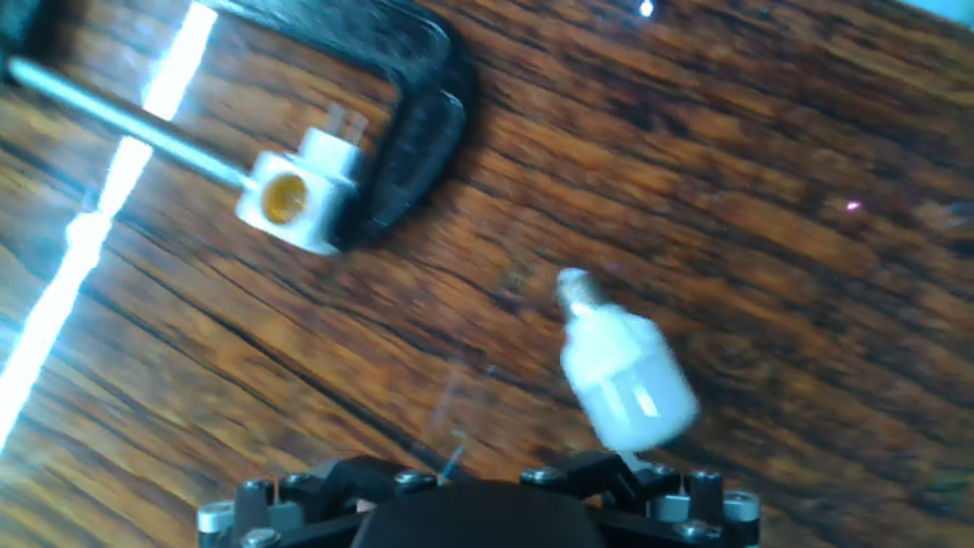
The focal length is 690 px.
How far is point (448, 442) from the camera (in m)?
0.39
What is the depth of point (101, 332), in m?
0.41
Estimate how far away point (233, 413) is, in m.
0.40
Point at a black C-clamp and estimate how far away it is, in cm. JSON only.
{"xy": [419, 130], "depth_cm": 36.6}
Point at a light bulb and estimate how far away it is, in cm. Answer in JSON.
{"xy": [624, 373], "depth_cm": 32.0}
